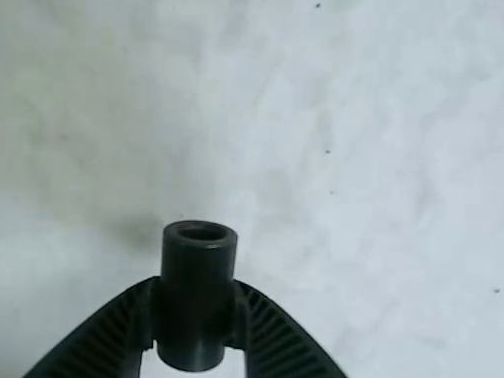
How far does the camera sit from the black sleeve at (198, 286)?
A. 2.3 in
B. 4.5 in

B

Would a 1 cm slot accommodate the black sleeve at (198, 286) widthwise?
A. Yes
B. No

B

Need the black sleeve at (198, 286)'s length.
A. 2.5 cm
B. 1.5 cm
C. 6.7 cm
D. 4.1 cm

D

